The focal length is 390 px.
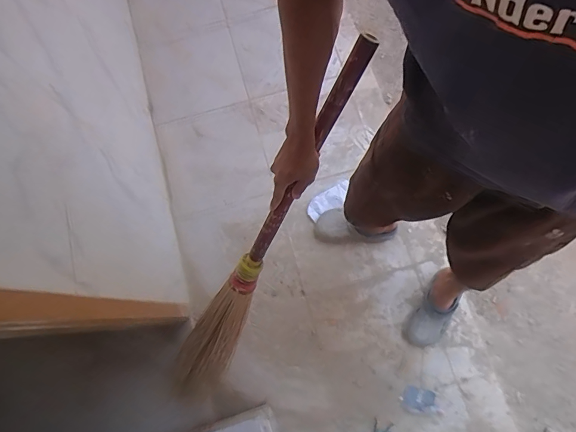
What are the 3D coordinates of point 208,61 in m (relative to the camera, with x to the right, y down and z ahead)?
(-0.348, -0.675, 1.671)

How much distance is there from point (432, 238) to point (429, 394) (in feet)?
1.74

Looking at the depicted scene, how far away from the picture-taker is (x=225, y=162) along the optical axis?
5.020ft

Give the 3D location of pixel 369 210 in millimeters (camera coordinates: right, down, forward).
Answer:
(177, -13, 869)

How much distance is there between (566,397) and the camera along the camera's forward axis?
1293mm

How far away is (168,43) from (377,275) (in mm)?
1283

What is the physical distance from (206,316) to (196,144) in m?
0.76

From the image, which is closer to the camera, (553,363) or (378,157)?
(378,157)

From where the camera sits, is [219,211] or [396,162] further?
[219,211]

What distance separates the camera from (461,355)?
1379 millimetres

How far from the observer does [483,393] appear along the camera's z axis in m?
1.34

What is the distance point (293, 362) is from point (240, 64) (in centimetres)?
120.2

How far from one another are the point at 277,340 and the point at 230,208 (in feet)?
1.67

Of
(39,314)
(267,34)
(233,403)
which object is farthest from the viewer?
(267,34)

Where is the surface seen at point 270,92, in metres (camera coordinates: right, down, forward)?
(-0.077, -0.508, 1.596)

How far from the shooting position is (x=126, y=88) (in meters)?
1.29

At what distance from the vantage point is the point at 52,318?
565mm

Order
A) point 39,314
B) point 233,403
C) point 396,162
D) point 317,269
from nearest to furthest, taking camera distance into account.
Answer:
point 39,314
point 396,162
point 233,403
point 317,269

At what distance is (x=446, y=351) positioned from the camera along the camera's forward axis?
4.521 ft

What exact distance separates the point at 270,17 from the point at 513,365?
161.2 centimetres

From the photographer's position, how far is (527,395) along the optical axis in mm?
1322

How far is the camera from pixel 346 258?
143.9 cm

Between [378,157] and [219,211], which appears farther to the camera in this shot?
[219,211]
